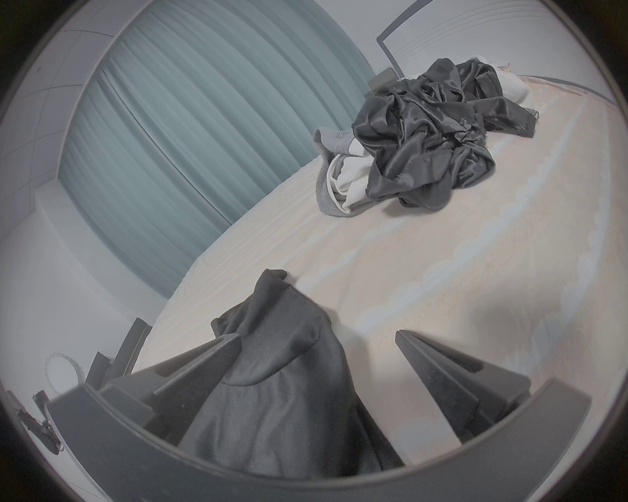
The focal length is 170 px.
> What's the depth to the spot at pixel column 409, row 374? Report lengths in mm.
73
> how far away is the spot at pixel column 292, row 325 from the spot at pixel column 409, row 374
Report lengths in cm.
9.5
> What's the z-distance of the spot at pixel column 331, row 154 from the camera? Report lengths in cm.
23.2
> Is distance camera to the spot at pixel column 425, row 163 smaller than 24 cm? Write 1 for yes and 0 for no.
1
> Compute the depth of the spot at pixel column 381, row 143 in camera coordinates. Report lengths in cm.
15.1
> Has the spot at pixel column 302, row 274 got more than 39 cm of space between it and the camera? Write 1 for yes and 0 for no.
0
